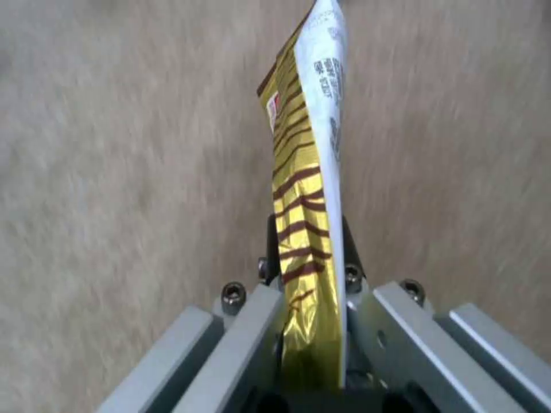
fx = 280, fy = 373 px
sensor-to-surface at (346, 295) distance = 99 millimeters
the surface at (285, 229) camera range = 104 millimeters
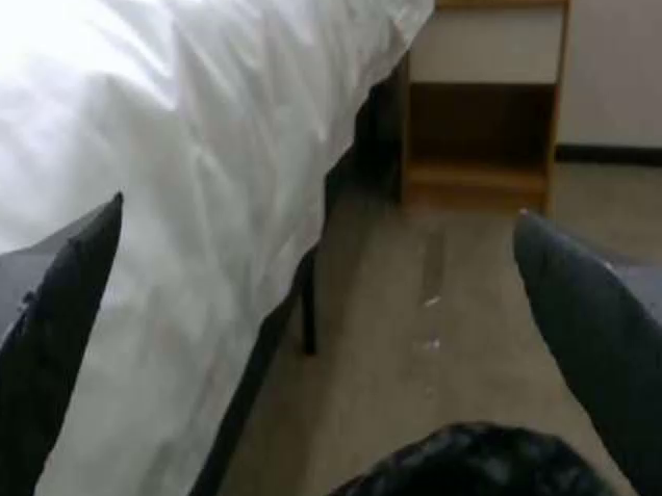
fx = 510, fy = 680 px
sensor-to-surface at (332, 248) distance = 1349 millimeters
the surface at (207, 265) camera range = 323 millimeters
